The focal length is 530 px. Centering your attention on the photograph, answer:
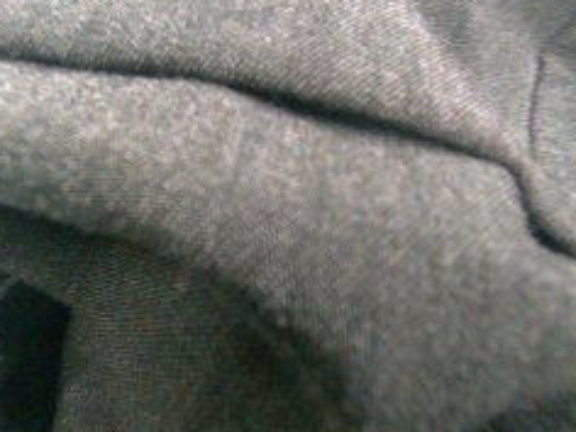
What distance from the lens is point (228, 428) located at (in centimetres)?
6.0

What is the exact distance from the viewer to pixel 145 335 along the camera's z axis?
0.063 meters

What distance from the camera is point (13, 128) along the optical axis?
5.5 cm

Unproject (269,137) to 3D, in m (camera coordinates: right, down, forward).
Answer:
(-0.002, -0.009, 0.059)

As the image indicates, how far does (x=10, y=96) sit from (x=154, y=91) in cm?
1.5

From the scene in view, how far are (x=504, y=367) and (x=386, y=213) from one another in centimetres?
2.1

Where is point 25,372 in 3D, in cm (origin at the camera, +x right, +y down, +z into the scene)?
(-3.6, 2.1, 7.2)

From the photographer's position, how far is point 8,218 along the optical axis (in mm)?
63

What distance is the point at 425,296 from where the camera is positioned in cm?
5.6

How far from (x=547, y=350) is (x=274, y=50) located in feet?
0.147

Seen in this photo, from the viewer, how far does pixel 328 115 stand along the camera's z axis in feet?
0.200

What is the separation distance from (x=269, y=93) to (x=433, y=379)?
0.036m

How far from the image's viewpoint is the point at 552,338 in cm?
5.7

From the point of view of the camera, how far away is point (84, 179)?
0.176 ft

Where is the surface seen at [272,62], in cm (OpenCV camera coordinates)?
(-0.2, -1.7, 5.9)

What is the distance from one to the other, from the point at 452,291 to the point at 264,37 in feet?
0.115

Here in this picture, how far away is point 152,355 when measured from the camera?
62 millimetres

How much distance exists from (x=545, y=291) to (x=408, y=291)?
1.5 cm
